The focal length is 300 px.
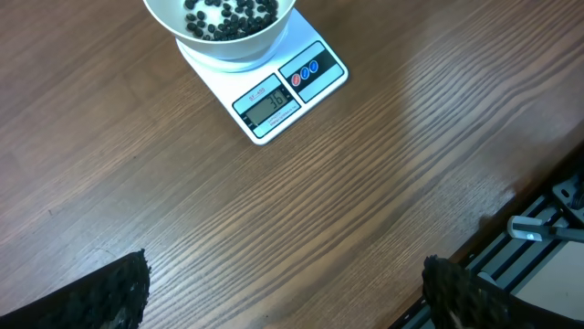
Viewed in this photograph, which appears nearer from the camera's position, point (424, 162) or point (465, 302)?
point (465, 302)

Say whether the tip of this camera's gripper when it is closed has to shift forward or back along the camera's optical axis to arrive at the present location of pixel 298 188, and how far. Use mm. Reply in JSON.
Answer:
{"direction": "forward", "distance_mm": 271}

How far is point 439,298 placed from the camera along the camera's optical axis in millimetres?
91

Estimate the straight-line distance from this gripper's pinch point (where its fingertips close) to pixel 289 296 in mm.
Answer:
276

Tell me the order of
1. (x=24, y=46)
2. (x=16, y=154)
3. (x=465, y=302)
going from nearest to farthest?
(x=465, y=302)
(x=16, y=154)
(x=24, y=46)

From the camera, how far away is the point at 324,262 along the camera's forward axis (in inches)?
13.87

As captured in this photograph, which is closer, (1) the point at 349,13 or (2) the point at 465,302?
(2) the point at 465,302

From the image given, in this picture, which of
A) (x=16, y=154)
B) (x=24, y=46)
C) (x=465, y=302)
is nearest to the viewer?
(x=465, y=302)

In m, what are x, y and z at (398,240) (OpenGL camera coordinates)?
(0.128, -0.091, -0.359)

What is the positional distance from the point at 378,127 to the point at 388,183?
7.3 centimetres

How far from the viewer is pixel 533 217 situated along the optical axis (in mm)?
346

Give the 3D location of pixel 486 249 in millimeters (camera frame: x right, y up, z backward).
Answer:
(231, -99, -350)

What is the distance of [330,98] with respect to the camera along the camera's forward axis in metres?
0.386

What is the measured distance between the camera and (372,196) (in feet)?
1.204

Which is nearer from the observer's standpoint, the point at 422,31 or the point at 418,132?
the point at 418,132

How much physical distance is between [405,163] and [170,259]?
12.21 inches

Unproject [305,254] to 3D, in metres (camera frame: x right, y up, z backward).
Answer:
(0.014, -0.106, -0.353)

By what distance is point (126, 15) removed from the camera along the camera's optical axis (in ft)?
1.306

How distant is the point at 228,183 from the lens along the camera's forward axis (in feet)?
1.195

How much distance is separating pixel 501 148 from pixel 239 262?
14.30 inches

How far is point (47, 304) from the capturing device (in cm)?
6.1

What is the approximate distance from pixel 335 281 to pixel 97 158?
32.7 cm

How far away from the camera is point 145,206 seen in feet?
1.169

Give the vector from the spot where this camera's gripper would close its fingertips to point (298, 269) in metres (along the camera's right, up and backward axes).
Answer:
(0.008, -0.089, -0.255)

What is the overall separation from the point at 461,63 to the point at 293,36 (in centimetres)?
23.2

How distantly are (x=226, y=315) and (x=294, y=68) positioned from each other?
30.4 cm

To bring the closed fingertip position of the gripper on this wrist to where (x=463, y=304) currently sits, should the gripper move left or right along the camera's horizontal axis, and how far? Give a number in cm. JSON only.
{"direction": "right", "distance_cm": 4.7}
